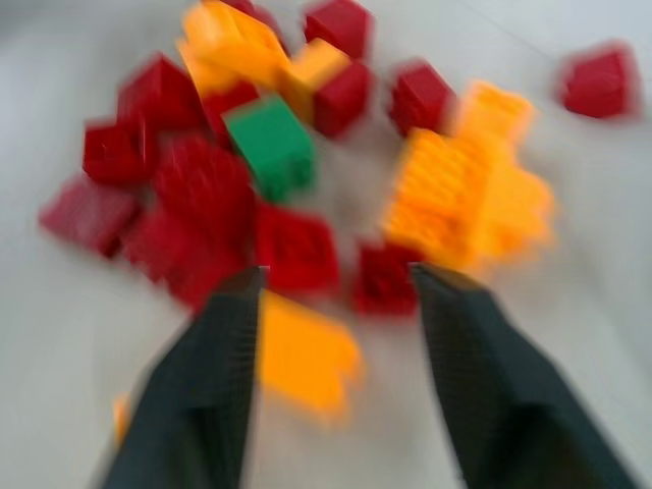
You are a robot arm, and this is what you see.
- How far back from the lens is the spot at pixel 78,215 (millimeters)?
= 175
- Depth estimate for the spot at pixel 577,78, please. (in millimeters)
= 212
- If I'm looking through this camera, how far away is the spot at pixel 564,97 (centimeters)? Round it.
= 22
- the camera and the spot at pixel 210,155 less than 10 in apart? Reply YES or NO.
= YES
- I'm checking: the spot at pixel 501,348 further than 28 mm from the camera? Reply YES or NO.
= YES
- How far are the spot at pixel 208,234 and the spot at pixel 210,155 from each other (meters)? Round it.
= 0.04
